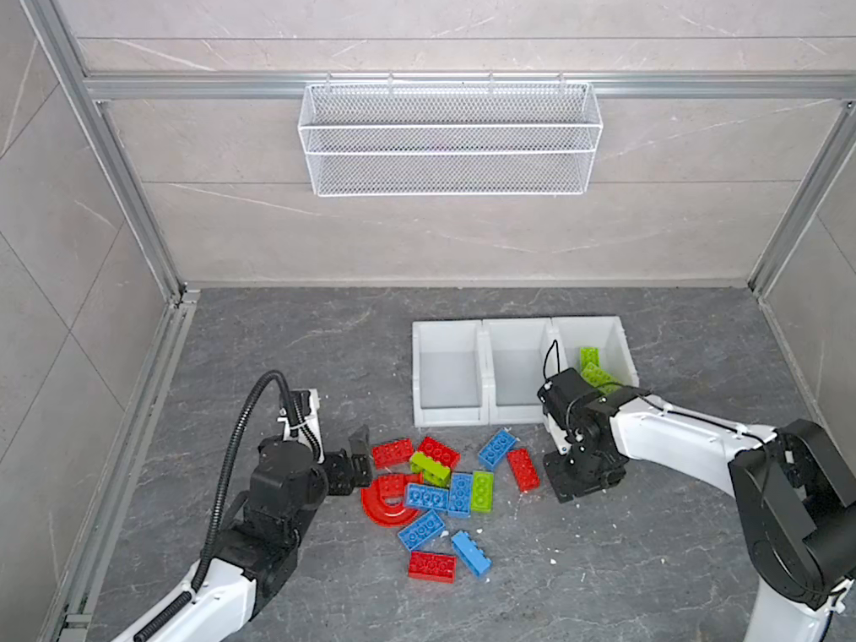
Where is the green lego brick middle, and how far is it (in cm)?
(484, 483), 95.9 cm
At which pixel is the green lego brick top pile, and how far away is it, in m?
(434, 471), 0.946 m
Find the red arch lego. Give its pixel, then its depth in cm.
(385, 502), 92.9 cm
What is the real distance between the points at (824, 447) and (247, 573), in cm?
53.4
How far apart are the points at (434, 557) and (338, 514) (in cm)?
16.1
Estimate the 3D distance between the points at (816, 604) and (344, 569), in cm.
59.2
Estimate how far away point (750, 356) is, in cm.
112.7
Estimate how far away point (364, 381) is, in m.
1.086
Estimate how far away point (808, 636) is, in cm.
56.4
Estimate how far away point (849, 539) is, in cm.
50.4
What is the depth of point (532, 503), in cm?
94.2
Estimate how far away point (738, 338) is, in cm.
116.1
